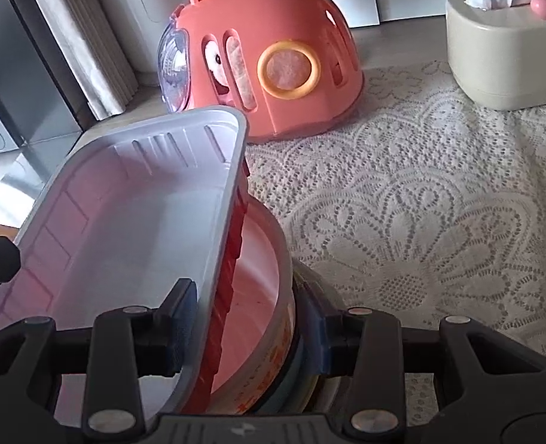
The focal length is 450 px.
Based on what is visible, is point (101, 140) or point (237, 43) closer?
point (101, 140)

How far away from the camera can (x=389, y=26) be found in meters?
1.448

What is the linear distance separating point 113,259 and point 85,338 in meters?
0.118

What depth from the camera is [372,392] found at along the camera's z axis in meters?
0.067

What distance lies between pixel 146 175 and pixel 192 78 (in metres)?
0.202

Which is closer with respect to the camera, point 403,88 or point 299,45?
point 299,45

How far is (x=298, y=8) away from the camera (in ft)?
1.265

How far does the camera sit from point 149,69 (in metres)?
1.562

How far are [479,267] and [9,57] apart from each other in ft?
5.089

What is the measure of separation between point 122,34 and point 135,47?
0.070 m

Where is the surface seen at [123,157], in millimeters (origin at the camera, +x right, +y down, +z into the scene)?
(-87, -37, 248)

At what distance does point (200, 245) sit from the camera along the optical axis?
0.647ft

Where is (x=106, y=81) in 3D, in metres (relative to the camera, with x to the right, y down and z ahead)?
(-0.573, -0.482, 1.411)

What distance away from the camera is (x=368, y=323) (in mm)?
92

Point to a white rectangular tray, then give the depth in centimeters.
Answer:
(131,213), 22.8 centimeters

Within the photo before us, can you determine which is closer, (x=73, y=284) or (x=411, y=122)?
(x=73, y=284)

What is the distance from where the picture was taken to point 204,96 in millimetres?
428

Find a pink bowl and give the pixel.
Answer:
(256,279)

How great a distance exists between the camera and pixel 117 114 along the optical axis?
1499mm

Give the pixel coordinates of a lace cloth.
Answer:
(478, 231)
